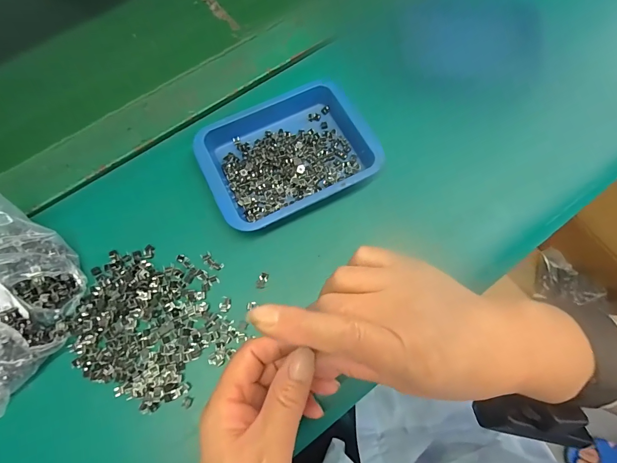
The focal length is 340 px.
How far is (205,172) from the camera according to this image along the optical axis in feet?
1.022

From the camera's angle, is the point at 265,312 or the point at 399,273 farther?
the point at 399,273

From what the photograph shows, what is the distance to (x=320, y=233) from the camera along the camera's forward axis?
1.191ft

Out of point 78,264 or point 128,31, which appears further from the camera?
point 128,31

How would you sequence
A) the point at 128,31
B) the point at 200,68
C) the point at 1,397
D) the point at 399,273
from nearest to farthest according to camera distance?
the point at 399,273
the point at 1,397
the point at 200,68
the point at 128,31

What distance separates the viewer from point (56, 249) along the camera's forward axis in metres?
0.297

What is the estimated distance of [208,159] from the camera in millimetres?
315

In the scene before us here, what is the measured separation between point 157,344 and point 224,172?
6.40 inches

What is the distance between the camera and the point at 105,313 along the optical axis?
286 mm

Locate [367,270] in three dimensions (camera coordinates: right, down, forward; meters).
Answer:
(0.034, 0.023, 0.200)

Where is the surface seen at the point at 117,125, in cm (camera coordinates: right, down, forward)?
(-19.1, -10.6, 34.4)

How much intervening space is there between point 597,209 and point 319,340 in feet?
3.317

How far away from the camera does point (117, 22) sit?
432 millimetres

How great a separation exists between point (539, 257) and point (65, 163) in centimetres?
115.0

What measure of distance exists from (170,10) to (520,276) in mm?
1088

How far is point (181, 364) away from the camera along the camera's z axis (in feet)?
0.904

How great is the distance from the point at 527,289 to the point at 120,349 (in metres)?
1.109

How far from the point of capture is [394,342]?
0.532 ft

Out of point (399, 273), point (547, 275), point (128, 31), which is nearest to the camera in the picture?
point (399, 273)

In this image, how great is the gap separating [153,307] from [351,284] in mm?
185

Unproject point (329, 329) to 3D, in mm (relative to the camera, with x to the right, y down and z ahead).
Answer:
(10, 44, 156)

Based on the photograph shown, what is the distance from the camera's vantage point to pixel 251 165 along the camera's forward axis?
1.084 ft
